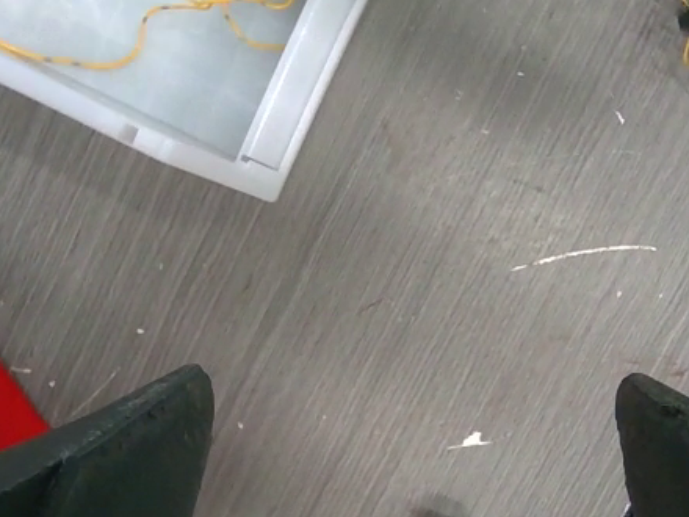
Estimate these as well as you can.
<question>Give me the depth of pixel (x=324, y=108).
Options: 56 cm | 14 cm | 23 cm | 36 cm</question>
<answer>36 cm</answer>
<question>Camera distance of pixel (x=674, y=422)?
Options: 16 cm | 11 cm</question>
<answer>11 cm</answer>
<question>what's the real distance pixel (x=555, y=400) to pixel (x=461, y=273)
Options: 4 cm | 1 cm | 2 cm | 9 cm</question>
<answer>9 cm</answer>
